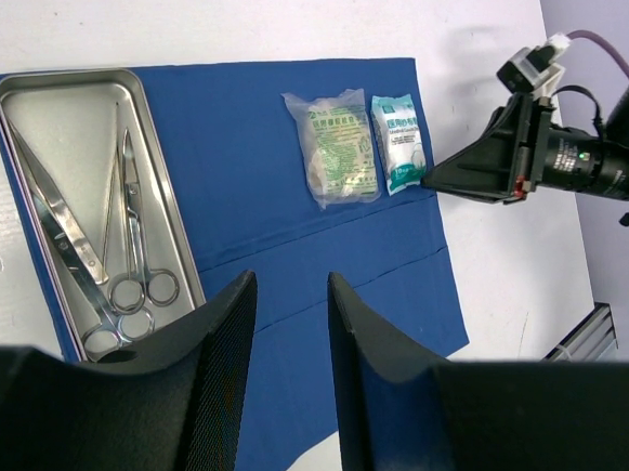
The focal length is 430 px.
Prompt: Determine how far the end effector tips are from the royal-blue cloth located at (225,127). Reply in plain English.
Response: approx 24.6 centimeters

